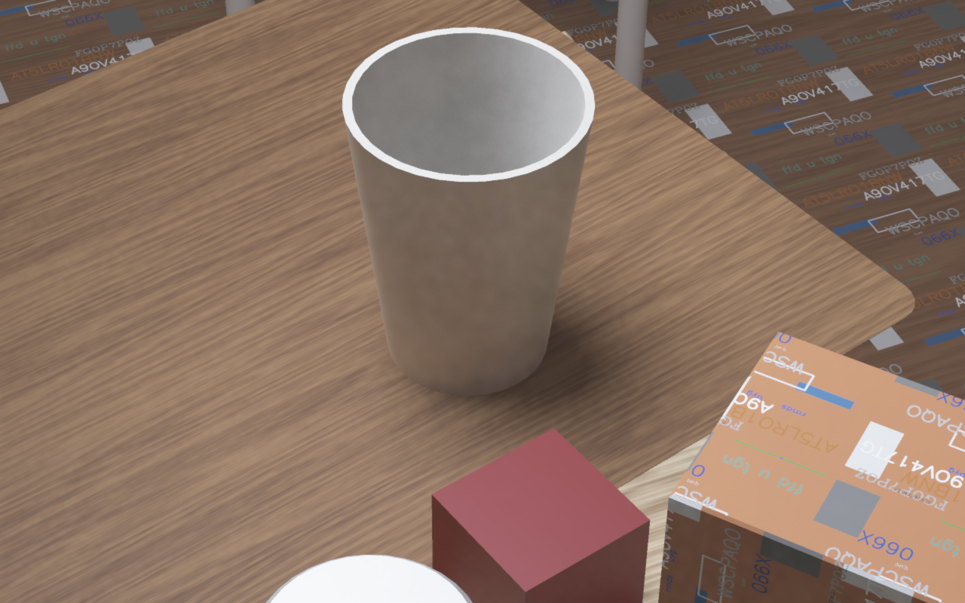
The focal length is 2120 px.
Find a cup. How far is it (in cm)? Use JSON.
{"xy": [467, 232], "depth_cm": 67.3}
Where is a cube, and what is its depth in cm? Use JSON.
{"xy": [540, 531], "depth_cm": 62.9}
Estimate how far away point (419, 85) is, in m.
0.720
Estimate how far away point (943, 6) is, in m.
2.483
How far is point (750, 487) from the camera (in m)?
0.486
